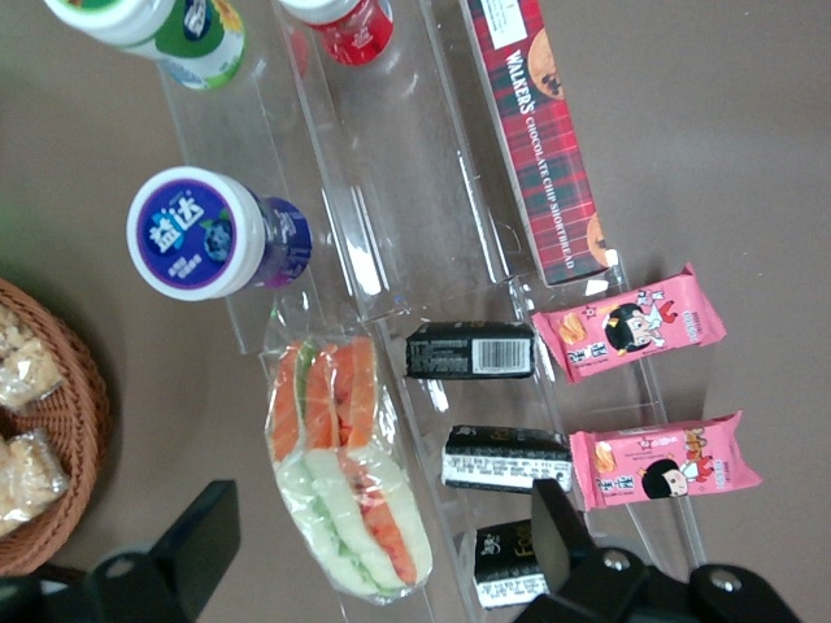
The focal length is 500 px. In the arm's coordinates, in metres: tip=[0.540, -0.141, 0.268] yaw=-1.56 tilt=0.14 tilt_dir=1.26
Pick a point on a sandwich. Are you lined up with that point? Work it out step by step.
Sandwich: at (340, 469)
Where the gripper would land: (455, 347)
Gap right in the image ≈ -0.026 m
Gap up in the image ≈ -0.009 m
Image right, in the arm's axes = (cos(yaw), sin(yaw)) = (cos(-1.56), sin(-1.56)) = (0.011, -1.000)
Image up, in the arm's axes = (-sin(yaw), cos(yaw)) = (1.000, 0.011)
Move = gap right × image right + gap up × image up = -0.026 × (0.011, -1.000) + (-0.009) × (1.000, 0.011) = (-0.009, 0.026) m
Goal = tip + move = (0.540, -0.141) + (-0.009, 0.026) = (0.531, -0.115) m
Length of the move = √((-0.009)² + 0.026²) = 0.028 m
Lined up (within 0.02 m)? 0.028 ≥ 0.02, so no
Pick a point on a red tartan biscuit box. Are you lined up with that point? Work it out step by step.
Red tartan biscuit box: at (539, 143)
Where the gripper would land: (455, 347)
Gap right in the image ≈ 0.061 m
Gap up in the image ≈ 0.140 m
Image right, in the arm's axes = (cos(yaw), sin(yaw)) = (cos(-1.56), sin(-1.56)) = (0.011, -1.000)
Image up, in the arm's axes = (-sin(yaw), cos(yaw)) = (1.000, 0.011)
Move = gap right × image right + gap up × image up = 0.061 × (0.011, -1.000) + 0.140 × (1.000, 0.011) = (0.141, -0.059) m
Goal = tip + move = (0.540, -0.141) + (0.141, -0.059) = (0.681, -0.200) m
Length of the move = √(0.141² + (-0.059)²) = 0.153 m
Lined up (within 0.02 m)? 0.153 ≥ 0.02, so no
